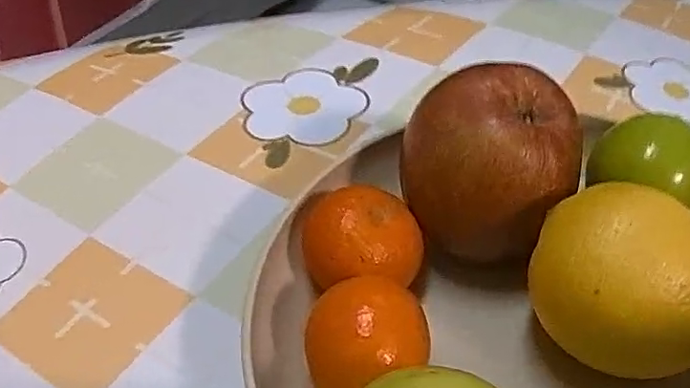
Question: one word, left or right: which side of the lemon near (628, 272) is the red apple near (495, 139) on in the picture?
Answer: Left.

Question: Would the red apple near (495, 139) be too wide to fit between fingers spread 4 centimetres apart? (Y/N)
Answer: Y.

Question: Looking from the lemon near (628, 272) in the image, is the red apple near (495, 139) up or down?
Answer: Up.

